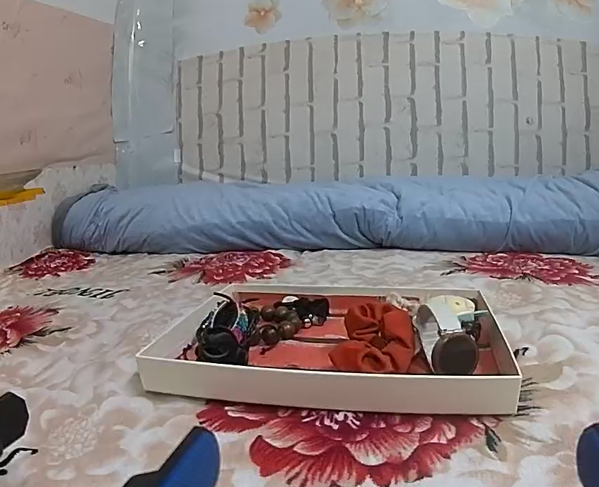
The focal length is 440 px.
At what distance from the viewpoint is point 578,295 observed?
0.53 m

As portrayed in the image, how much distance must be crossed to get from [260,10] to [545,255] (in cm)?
120.2

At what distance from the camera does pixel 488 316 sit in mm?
432

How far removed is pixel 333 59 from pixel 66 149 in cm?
89.9

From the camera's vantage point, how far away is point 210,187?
1169 millimetres

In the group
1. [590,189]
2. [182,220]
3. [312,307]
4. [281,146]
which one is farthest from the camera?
[281,146]

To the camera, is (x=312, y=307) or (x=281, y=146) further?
(x=281, y=146)

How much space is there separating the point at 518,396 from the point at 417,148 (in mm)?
1112

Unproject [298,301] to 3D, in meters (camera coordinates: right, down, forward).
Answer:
(-0.001, 0.073, 0.551)

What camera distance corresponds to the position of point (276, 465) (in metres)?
0.26

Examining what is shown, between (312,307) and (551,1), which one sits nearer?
(312,307)

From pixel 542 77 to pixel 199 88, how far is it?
1142 millimetres

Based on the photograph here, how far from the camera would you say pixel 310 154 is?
139.4cm

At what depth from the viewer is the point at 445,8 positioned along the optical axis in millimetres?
1197

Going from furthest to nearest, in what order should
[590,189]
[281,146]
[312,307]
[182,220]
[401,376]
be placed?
[281,146] → [182,220] → [590,189] → [312,307] → [401,376]

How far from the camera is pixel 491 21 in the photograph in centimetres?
116.4

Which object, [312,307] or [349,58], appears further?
[349,58]

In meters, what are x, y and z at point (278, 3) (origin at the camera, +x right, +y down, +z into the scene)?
(-0.113, -0.823, 1.341)

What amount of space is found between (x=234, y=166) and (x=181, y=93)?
35.7 cm

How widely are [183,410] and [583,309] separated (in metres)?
0.49

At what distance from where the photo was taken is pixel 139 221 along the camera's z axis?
1094 mm

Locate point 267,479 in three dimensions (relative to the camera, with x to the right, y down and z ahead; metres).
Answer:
(-0.026, 0.147, 0.248)

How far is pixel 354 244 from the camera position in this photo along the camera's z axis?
0.95 meters
